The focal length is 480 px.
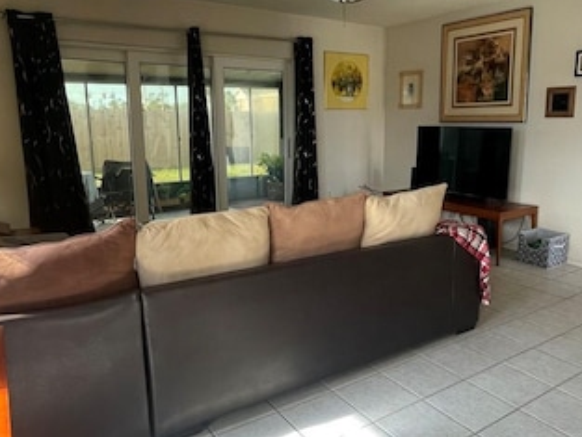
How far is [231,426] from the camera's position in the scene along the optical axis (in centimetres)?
211

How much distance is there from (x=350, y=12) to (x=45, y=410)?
455 cm

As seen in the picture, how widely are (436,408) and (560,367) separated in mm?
810

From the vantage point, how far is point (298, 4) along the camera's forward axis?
4.72 meters

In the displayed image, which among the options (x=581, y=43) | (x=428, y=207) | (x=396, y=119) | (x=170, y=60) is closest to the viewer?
(x=428, y=207)

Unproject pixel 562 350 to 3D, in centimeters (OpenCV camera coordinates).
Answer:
(153, 73, 259)

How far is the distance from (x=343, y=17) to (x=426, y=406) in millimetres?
4375

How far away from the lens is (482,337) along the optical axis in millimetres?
2771

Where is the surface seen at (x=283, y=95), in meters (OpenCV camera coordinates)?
(-0.05, -1.37, 5.32)

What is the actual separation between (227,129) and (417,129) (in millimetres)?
2082

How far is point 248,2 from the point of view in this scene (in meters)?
4.64

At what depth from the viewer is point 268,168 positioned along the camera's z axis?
17.9 feet

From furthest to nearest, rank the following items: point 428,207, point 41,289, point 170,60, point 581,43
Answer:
point 170,60
point 581,43
point 428,207
point 41,289

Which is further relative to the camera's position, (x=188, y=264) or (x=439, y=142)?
(x=439, y=142)

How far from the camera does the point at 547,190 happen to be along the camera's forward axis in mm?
4146

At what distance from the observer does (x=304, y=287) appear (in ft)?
6.96

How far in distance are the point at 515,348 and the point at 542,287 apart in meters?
1.14

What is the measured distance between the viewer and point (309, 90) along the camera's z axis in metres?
5.22

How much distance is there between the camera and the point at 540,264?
3978mm

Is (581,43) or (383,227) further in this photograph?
(581,43)

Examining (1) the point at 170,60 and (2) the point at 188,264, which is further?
(1) the point at 170,60

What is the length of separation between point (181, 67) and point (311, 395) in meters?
3.51

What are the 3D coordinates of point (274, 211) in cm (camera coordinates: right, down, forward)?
(-6, -4, 213)
